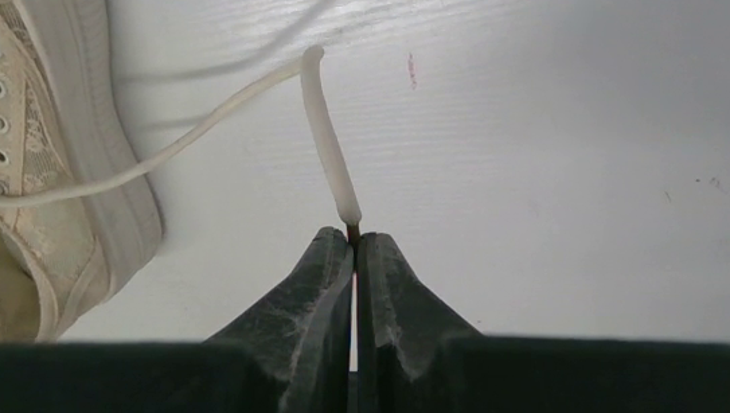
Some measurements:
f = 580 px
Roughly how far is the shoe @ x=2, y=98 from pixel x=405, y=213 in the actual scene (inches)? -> The 3D distance between the shoe @ x=2, y=98 and pixel x=405, y=213 comes to 7.3 inches.
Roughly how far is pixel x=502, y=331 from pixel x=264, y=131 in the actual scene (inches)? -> The 3D distance between pixel x=502, y=331 and pixel x=264, y=131 comes to 7.1 inches.
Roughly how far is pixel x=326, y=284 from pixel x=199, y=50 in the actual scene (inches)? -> The 3D distance between pixel x=326, y=284 and pixel x=199, y=50 comes to 7.4 inches.
